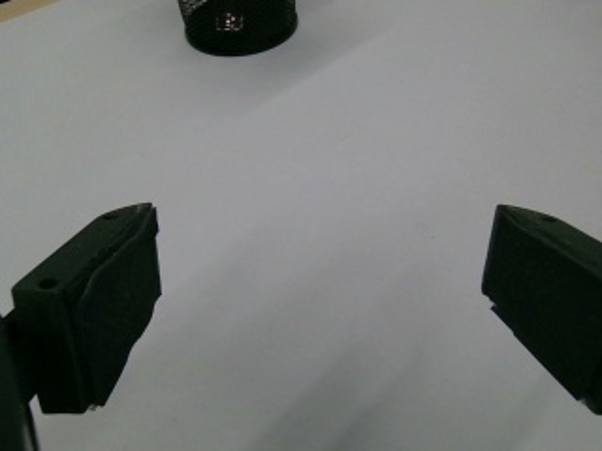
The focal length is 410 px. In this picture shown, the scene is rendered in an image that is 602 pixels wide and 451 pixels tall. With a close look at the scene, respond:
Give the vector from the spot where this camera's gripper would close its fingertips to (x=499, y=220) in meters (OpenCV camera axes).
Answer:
(0.038, -0.003, -0.018)

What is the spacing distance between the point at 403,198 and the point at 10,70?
278 millimetres

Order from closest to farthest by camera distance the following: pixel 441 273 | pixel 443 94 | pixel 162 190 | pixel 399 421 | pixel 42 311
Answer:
pixel 42 311 → pixel 399 421 → pixel 441 273 → pixel 162 190 → pixel 443 94

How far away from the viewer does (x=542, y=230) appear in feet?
0.279

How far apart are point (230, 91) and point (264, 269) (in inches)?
5.17

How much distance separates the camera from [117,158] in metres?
0.217

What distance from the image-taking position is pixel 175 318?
0.159 meters

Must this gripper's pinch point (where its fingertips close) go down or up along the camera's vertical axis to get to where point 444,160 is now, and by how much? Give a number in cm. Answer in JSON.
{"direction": "up", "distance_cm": 3.5}

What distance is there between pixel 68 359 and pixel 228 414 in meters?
0.082

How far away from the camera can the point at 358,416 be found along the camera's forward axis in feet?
0.444

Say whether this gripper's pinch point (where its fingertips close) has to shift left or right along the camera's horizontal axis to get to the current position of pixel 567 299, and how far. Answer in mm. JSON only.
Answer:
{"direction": "right", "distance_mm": 42}

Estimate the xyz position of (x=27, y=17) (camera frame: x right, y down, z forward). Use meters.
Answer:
(-0.222, -0.169, 0.324)

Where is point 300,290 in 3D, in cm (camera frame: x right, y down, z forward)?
(0.0, 2.6, 16.4)

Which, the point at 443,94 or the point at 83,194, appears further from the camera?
the point at 443,94

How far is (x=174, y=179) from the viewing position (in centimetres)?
20.5

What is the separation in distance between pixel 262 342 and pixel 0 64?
0.283m

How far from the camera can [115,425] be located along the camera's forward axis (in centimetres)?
13.6

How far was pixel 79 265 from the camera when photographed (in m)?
0.072

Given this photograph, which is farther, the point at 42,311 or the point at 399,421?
the point at 399,421

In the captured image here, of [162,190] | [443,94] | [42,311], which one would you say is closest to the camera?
[42,311]

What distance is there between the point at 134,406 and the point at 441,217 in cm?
14.5

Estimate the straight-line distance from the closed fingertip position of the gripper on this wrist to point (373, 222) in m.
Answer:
0.077

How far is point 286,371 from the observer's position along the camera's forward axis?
0.145 metres

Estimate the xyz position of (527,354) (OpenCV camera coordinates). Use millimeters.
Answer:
(81, 46, 146)

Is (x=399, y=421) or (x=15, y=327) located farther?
(x=399, y=421)

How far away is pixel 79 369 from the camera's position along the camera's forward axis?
0.068 meters

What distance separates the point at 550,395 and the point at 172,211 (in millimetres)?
168
